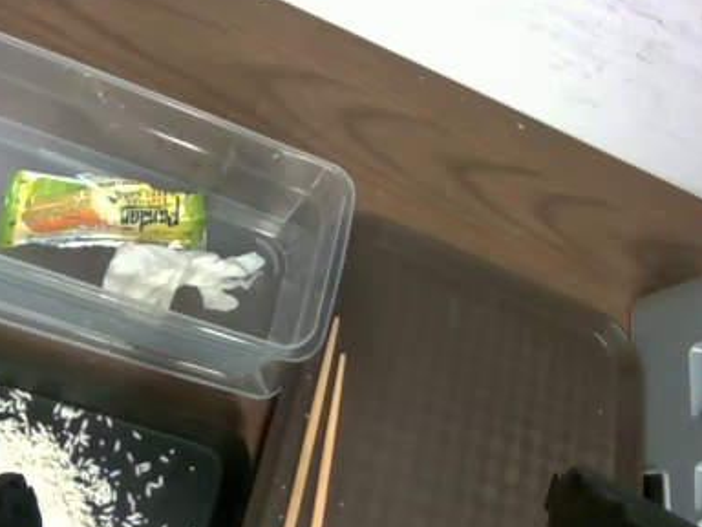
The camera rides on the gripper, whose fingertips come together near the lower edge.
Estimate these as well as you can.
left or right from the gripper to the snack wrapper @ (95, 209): left
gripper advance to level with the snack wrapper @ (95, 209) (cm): 32.2
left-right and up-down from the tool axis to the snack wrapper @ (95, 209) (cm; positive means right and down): [-13.4, 5.7]
